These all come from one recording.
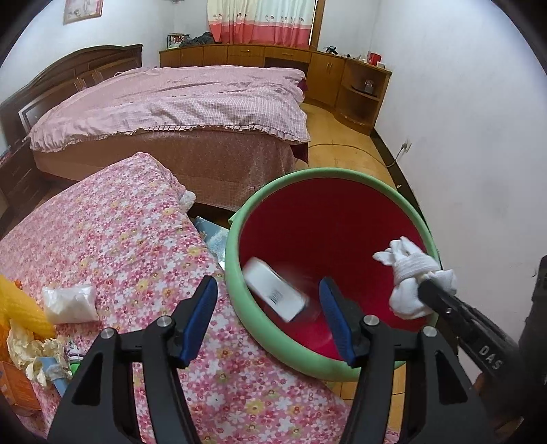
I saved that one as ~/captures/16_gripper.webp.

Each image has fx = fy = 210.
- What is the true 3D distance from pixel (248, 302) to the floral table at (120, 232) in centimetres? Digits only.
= 16.8
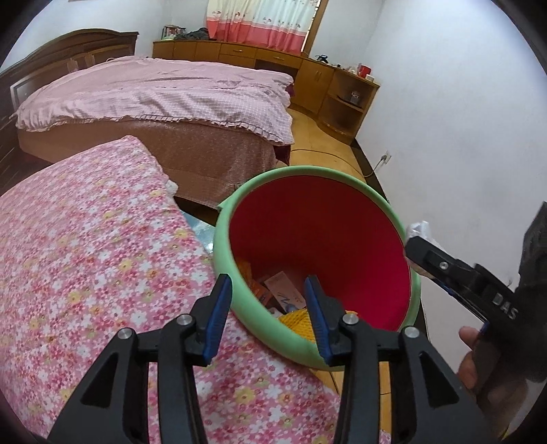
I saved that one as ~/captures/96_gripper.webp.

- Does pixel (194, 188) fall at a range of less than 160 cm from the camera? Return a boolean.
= True
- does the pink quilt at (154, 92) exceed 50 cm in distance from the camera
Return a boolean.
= True
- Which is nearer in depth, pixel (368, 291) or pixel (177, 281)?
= pixel (177, 281)
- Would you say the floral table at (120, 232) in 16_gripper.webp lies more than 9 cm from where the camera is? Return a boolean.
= True
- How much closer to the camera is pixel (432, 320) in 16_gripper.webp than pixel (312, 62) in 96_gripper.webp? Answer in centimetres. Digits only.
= 191.3
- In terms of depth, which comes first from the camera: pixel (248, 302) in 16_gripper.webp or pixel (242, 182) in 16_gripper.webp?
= pixel (248, 302) in 16_gripper.webp
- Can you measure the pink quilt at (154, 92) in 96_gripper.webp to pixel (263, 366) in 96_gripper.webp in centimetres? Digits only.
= 92.6
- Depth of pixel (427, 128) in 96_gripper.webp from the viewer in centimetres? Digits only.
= 93.2
